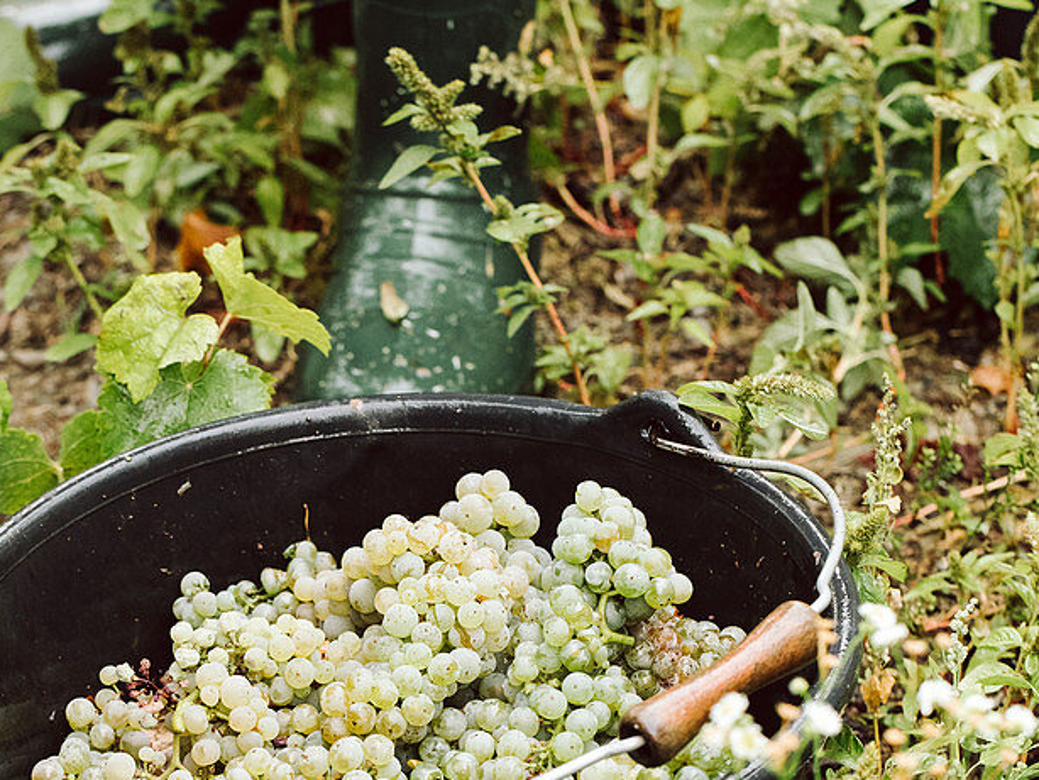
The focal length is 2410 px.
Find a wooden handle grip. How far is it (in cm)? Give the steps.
Position in the image: (726, 677)
Edge pixels: (643, 736), (818, 616)
Size in pixels = sqrt((818 - 643)**2 + (736 - 616)**2) = 212 px
Real size ~ 7.8 cm
Distance = focal length * real size / size in pixels = 2410 * 7.8 / 212 = 88.7 cm
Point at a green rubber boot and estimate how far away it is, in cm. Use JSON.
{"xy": [415, 224], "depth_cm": 133.7}
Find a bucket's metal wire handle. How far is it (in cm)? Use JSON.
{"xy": [635, 733], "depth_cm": 87.1}
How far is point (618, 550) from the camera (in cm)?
96.9
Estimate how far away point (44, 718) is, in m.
1.009
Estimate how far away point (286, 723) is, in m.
0.972
